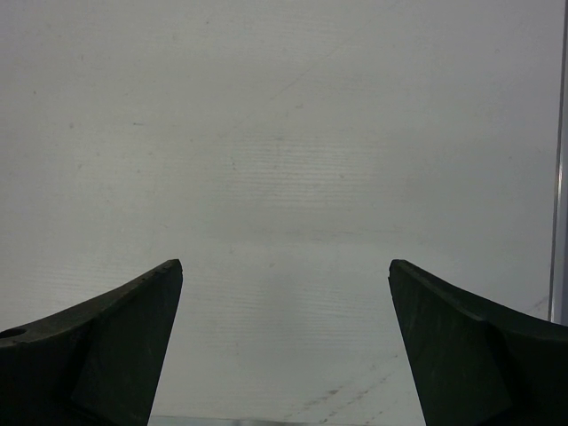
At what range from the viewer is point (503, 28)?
323 millimetres

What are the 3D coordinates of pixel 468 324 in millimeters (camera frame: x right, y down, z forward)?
(44, 27, 85)

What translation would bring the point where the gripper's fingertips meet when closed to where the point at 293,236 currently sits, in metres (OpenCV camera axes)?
(0.007, -0.004, 0.173)

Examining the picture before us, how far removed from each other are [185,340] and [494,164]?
33.0 centimetres

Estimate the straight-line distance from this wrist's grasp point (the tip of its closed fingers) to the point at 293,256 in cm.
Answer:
17.3

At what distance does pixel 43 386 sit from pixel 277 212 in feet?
0.855

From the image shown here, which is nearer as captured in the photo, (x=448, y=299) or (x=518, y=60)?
(x=448, y=299)

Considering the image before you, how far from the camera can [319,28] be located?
0.322 m

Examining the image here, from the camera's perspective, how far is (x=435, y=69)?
1.058 ft

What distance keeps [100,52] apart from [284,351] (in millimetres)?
325

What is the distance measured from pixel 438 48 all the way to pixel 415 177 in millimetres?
123

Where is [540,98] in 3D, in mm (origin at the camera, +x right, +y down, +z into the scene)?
(237, -110, 323)

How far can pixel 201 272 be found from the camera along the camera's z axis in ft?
1.052

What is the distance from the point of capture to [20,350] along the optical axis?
6.0 centimetres

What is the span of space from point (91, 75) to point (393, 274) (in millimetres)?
325

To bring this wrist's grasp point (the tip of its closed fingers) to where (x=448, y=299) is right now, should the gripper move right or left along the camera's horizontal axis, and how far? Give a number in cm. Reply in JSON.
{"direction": "right", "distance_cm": 4.7}

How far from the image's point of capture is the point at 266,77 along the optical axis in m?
0.321

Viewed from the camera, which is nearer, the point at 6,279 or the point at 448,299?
the point at 448,299

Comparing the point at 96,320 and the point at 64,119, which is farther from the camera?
the point at 64,119

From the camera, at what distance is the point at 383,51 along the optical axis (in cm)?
32.2

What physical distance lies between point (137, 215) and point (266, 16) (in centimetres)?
22.0

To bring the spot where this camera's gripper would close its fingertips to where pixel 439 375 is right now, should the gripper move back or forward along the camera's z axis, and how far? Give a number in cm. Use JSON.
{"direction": "back", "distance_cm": 4.8}

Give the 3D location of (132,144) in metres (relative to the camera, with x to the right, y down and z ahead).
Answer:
(-0.144, -0.066, 0.320)

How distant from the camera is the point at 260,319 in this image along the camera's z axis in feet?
1.054

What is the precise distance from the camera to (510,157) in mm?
323
